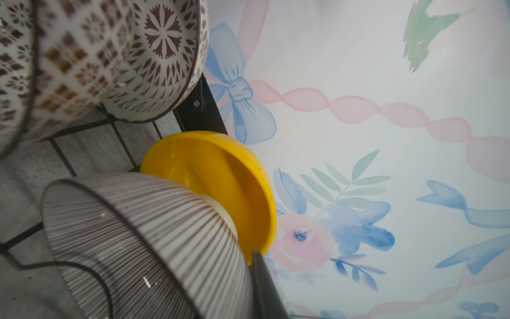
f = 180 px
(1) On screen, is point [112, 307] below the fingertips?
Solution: yes
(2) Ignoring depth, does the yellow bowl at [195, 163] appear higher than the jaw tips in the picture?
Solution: yes
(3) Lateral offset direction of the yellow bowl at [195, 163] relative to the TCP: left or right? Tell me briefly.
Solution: left
